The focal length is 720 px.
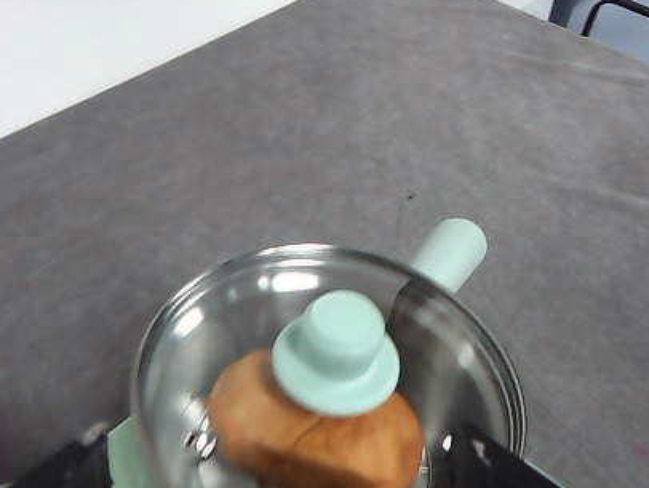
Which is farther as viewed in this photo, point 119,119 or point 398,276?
point 119,119

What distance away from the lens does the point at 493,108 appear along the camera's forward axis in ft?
2.374

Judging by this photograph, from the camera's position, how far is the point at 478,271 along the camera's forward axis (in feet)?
1.839

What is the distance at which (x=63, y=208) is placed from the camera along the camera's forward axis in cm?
55.6

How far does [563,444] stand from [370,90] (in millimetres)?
394

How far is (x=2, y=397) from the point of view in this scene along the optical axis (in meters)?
0.432

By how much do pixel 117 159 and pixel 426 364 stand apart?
361mm

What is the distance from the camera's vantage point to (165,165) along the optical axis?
60.7 cm

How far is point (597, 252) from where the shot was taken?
1.938 ft

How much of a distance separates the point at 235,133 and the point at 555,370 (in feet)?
1.095

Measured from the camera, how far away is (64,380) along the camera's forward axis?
0.447 metres

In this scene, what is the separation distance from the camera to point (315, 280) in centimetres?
35.6

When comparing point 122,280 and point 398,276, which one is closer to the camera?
point 398,276

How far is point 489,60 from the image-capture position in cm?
78.6

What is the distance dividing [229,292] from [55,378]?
0.179m

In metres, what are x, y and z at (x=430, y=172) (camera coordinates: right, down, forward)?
(0.092, -0.062, 0.640)

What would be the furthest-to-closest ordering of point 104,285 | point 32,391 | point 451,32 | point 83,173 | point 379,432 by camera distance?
point 451,32, point 83,173, point 104,285, point 32,391, point 379,432

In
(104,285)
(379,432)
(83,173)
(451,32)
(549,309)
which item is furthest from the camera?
(451,32)

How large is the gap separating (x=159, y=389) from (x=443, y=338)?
138 millimetres

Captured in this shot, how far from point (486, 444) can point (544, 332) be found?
43.6 cm

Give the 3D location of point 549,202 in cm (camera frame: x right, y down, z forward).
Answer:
(18.9, -3.5, 62.9)

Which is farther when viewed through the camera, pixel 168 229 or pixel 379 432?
pixel 168 229

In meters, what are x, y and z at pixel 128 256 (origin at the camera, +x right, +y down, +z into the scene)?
(-0.144, 0.009, 0.528)
